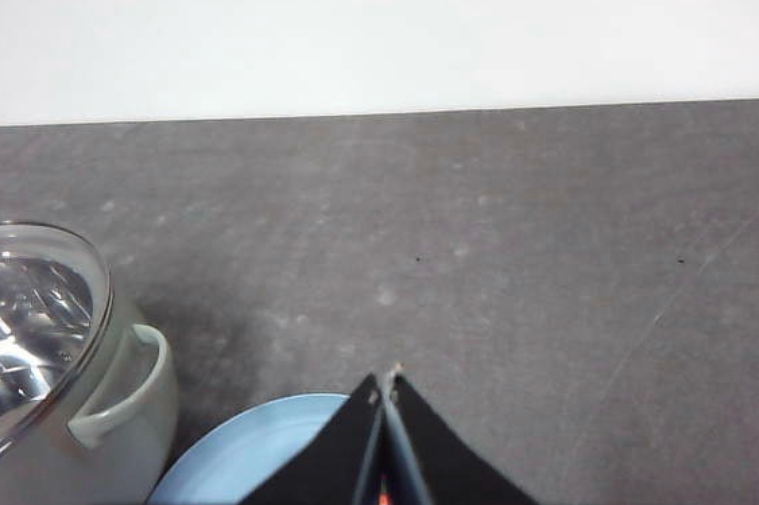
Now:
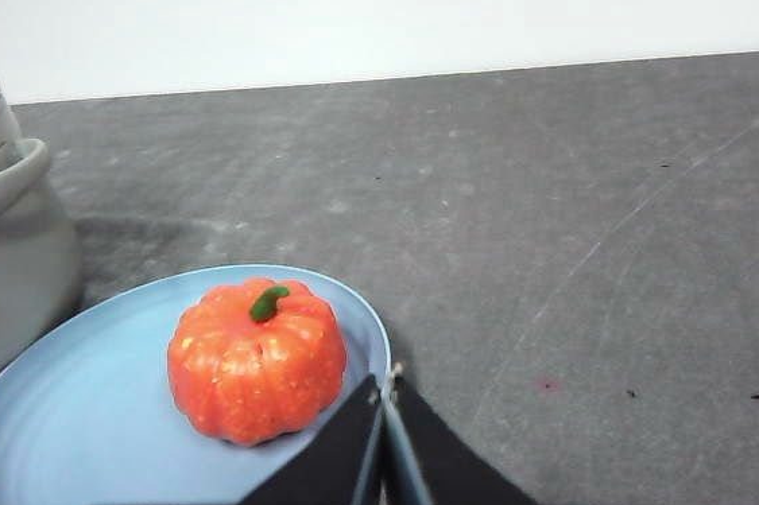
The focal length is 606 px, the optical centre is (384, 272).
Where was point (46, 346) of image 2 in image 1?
[168, 484]
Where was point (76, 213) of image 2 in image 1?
[143, 293]
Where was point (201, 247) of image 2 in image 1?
[268, 345]
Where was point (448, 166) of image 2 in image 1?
[482, 247]
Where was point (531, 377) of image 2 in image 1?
out of view
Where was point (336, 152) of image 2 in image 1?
[374, 221]
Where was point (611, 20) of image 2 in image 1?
[630, 64]
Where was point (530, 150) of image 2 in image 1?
[557, 229]
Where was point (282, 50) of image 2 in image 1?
[307, 82]
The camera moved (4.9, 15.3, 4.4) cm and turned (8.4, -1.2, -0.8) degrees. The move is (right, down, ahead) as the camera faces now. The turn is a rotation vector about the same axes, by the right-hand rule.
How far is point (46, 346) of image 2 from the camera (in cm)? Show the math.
Match in image 1: (168, 484)
Lens distortion: small
Without the rotation = (168, 484) rotated by (-8.4, 1.2, 0.8) degrees = (165, 585)
Parallax in y = 585 - 346 = 239 px
Pixels from centre = 585 - 272 = 313 px
Depth = (focal length × move down - pixels from centre × move ahead) / parallax = (606 × 15.3 - 313 × 4.4) / 239 = (9271.8 - 1377.2) / 239 = 7894.6 / 239 = 33.0 cm
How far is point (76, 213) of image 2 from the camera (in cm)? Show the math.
Match in image 1: (143, 293)
Lens distortion: small
Without the rotation = (143, 293) rotated by (-8.4, 1.2, 0.8) degrees = (153, 379)
Parallax in y = 379 - 213 = 166 px
Pixels from centre = 379 - 272 = 107 px
Depth = (focal length × move down - pixels from centre × move ahead) / parallax = (606 × 15.3 - 107 × 4.4) / 166 = (9271.8 - 470.8) / 166 = 8801 / 166 = 53.0 cm
